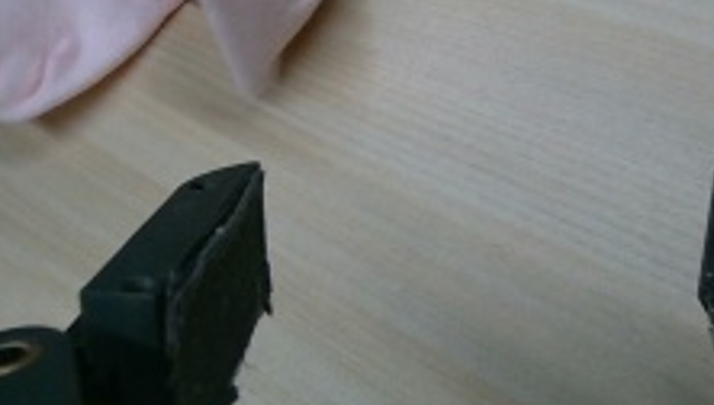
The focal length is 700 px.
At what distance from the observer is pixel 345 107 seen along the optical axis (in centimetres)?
16.7

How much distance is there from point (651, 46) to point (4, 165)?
174 millimetres

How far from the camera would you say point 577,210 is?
135mm

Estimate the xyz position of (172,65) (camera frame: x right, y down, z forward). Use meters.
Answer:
(-0.050, -0.038, 0.197)

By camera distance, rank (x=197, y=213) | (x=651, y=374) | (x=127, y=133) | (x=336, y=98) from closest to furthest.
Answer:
(x=197, y=213)
(x=651, y=374)
(x=336, y=98)
(x=127, y=133)

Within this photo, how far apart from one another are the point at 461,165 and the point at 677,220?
0.148 ft

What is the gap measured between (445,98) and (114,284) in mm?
103

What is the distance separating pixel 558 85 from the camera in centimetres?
14.8

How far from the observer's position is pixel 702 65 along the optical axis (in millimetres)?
137

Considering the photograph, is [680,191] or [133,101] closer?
[680,191]

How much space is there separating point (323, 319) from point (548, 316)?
46 mm

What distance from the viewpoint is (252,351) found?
0.151 metres

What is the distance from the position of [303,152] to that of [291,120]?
1.0 cm

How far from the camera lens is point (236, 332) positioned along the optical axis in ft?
0.273

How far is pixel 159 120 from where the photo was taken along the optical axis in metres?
0.190

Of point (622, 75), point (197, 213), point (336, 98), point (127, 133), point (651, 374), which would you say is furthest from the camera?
point (127, 133)

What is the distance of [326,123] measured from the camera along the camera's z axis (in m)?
0.168

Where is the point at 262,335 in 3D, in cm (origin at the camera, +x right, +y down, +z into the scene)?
(-1.9, 2.8, 15.1)

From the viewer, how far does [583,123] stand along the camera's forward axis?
14.2cm

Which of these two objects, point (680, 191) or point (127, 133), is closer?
point (680, 191)

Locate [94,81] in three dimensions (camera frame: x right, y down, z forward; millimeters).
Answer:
(-73, -34, 203)

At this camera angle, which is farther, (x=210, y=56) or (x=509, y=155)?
(x=210, y=56)
